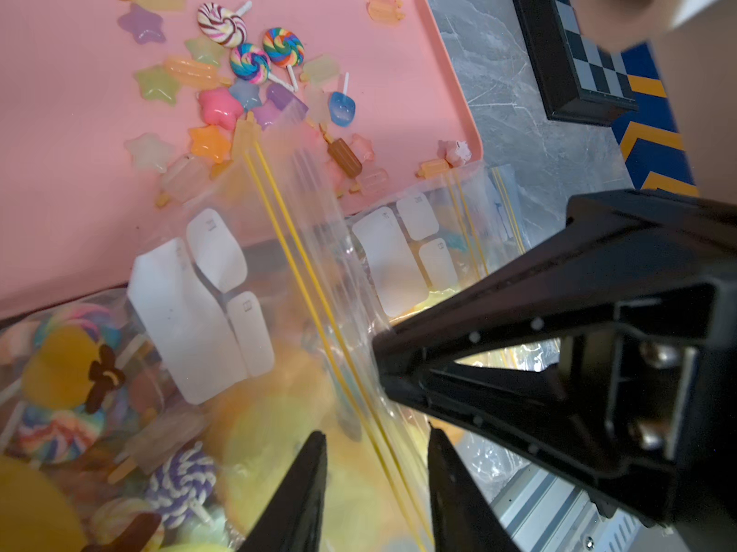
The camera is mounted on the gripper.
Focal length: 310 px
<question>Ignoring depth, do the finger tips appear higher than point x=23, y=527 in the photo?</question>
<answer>Yes.</answer>
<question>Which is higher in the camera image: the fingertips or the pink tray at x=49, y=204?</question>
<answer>The pink tray at x=49, y=204.</answer>
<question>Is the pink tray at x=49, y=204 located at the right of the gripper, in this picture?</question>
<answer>No.</answer>
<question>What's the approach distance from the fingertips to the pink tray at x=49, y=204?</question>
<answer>Approximately 8.2 centimetres.</answer>
